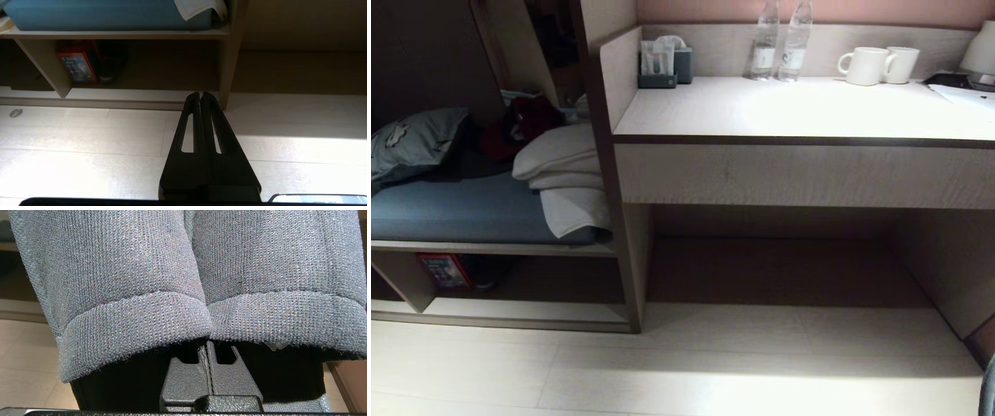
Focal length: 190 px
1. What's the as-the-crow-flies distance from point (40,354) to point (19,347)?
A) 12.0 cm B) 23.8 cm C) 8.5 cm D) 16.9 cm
A
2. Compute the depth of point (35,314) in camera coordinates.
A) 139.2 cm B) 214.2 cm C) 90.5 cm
C
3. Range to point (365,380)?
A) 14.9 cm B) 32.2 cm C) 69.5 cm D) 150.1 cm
C
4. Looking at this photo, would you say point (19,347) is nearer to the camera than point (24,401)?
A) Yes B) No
B
